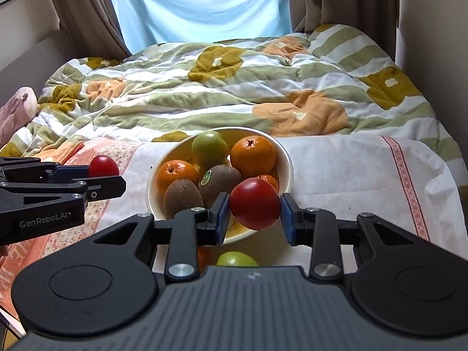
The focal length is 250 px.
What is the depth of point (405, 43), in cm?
107.7
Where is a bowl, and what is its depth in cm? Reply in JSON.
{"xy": [284, 153], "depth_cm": 33.8}
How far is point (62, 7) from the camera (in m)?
1.154
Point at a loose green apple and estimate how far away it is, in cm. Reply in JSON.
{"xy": [237, 258], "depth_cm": 22.2}
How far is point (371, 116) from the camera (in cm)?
68.7
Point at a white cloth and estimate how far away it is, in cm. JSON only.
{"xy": [349, 168], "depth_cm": 34.5}
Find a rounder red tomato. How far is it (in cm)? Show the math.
Position in the image: (255, 203)
Endpoints: (246, 178), (263, 229)
Size in the image = sqrt((263 - 246)^2 + (229 - 178)^2) = 54 px
Real size ≈ 3.1 cm
Depth = focal length * real size / size in the image = 250 * 3.1 / 54 = 14.4 cm
